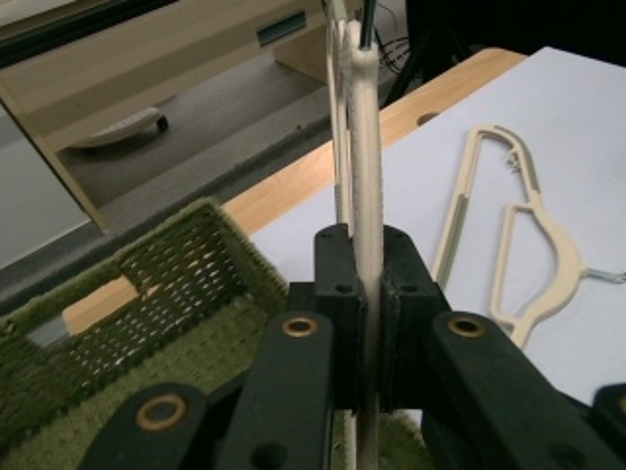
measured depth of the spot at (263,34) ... 148 cm
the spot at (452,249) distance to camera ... 43 cm
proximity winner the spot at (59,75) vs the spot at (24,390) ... the spot at (24,390)
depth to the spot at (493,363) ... 6 cm
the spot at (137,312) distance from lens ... 37 cm
